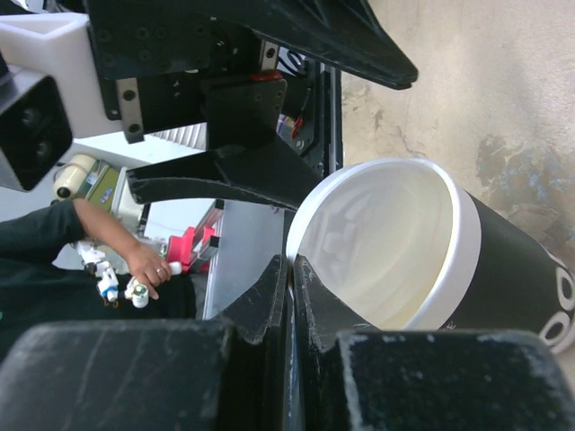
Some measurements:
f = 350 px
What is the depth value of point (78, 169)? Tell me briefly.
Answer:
The depth is 2.251 meters.
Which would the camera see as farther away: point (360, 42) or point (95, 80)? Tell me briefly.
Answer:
Point (95, 80) is further.
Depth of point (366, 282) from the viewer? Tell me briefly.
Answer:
0.170 meters.
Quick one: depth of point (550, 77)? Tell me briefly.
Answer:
Around 0.221 meters.
